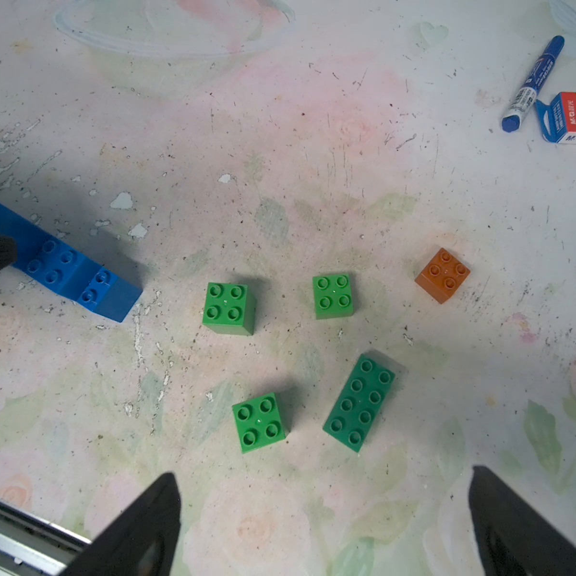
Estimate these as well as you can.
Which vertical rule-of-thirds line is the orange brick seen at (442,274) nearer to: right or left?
Right
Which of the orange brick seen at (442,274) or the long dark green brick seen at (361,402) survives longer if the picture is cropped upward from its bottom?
The orange brick
